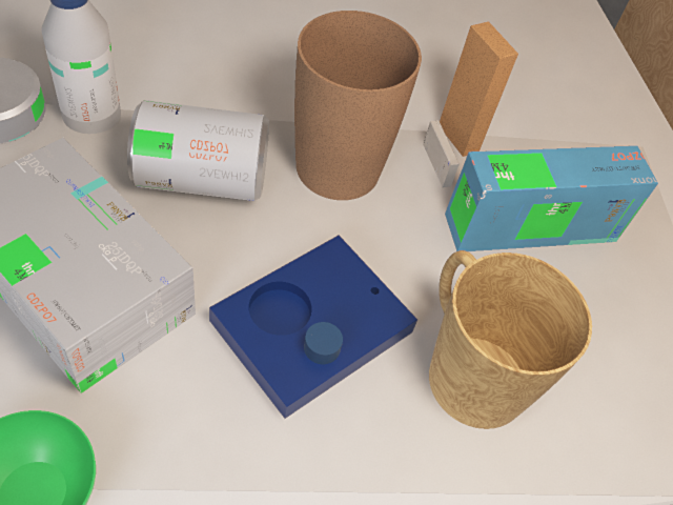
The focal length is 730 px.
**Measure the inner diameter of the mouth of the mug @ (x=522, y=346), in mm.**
91 millimeters

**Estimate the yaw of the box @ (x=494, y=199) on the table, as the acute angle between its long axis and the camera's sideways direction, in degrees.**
10 degrees

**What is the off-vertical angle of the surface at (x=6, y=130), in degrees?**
0 degrees

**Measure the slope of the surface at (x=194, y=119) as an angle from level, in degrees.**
0 degrees

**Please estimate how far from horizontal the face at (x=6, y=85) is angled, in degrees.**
0 degrees

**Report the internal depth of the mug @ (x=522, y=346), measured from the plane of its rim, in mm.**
104 millimeters

